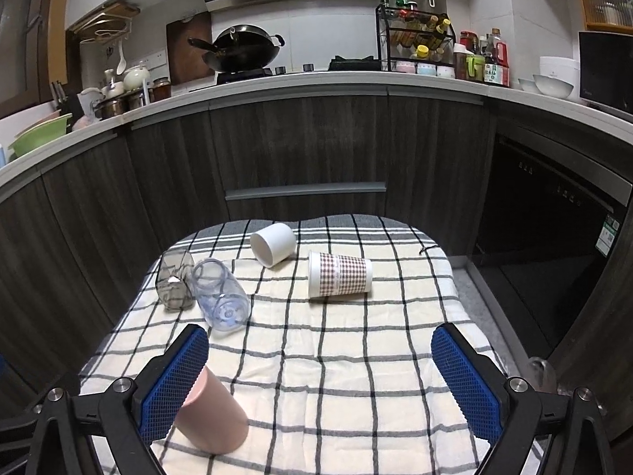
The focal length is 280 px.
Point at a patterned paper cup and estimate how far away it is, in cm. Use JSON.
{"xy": [331, 274], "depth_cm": 39.2}
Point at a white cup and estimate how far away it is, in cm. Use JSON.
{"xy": [271, 244], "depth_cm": 46.2}
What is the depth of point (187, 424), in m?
0.183
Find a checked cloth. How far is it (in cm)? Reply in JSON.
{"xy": [359, 430], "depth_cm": 24.5}
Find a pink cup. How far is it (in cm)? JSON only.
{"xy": [209, 418], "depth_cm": 19.3}
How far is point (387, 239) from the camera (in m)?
0.553
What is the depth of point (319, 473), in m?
0.205
